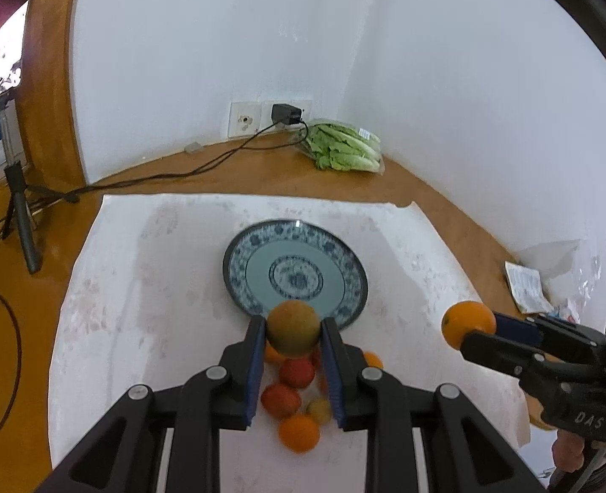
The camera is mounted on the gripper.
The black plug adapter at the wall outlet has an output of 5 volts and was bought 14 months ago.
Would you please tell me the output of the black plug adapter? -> 5 volts
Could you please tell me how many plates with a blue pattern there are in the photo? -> There is one plate with a blue pattern.
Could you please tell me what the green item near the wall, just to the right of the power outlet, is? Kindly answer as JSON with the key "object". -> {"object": "leafy green vegetable in a clear plastic bag"}
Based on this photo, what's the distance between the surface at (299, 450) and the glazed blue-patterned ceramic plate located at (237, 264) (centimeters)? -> ~21.0 centimetres
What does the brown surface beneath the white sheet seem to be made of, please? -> Wood or wood-look laminate
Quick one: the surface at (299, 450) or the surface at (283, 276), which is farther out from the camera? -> the surface at (283, 276)
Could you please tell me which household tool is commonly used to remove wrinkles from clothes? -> An iron
